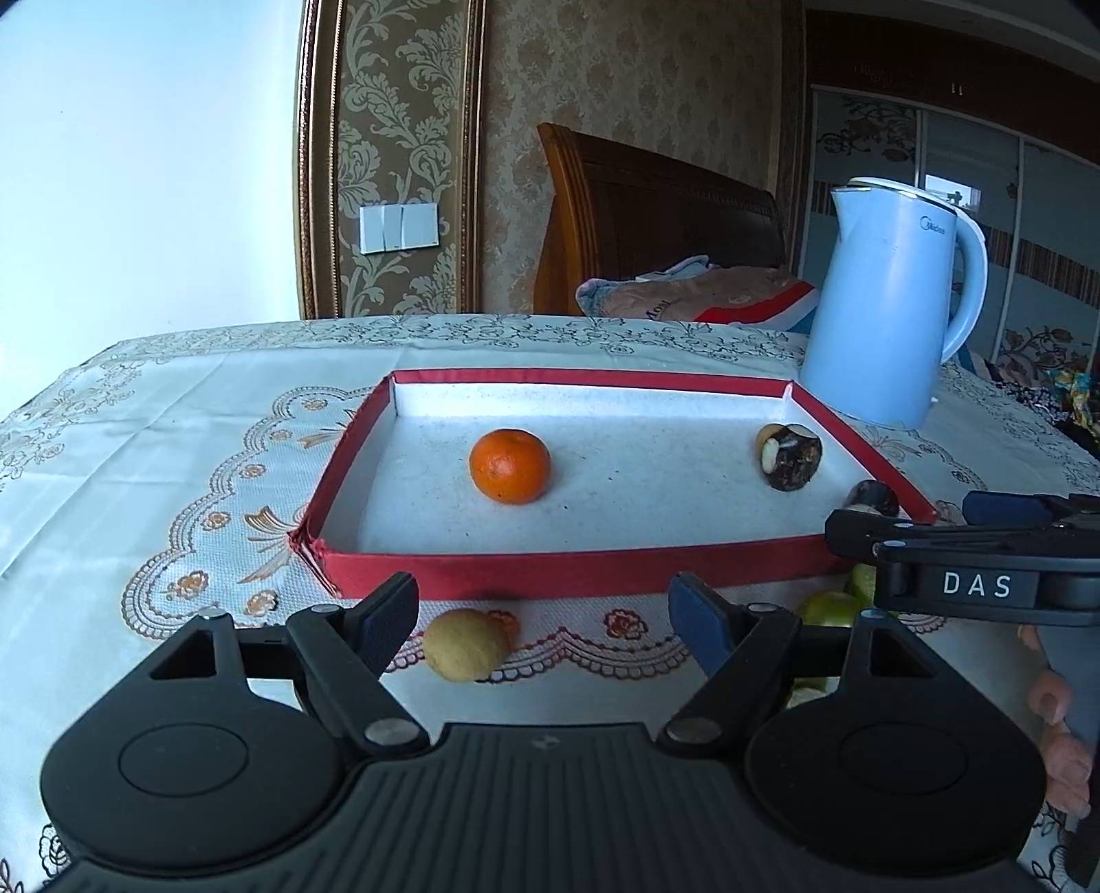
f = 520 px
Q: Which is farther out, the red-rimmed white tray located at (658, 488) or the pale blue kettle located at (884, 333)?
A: The pale blue kettle
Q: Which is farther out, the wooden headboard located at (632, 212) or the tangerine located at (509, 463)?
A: The wooden headboard
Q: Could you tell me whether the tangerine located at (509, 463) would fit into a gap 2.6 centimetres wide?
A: No
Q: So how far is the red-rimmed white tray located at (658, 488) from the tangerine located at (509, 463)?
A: 9.4 centimetres
